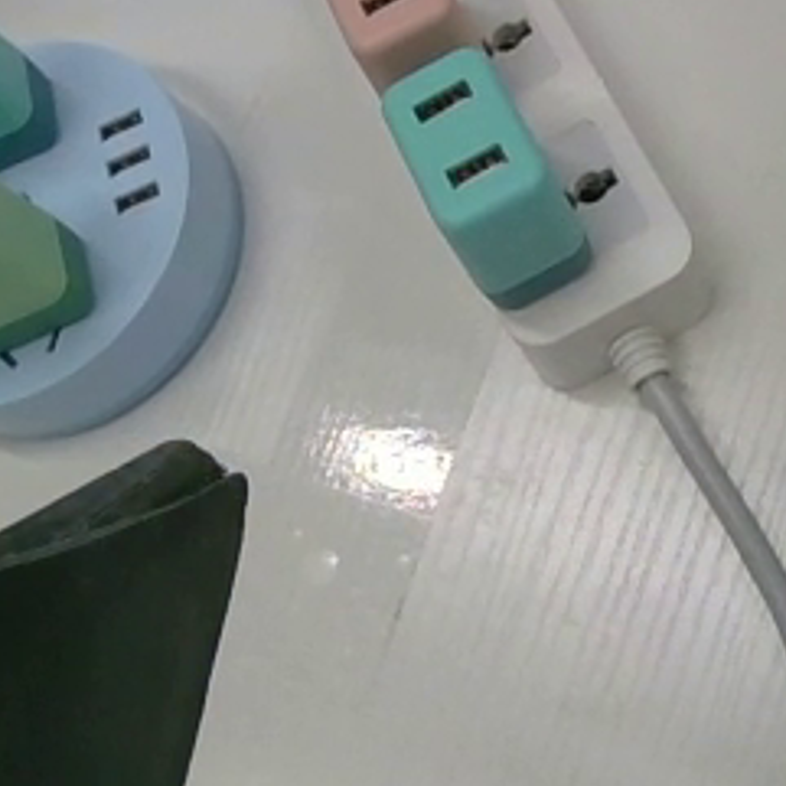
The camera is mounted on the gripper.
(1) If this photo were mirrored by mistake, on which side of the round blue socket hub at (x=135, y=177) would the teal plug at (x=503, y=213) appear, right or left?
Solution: Left
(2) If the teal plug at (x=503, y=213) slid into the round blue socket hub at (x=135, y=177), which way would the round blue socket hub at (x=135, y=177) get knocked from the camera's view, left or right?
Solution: Left
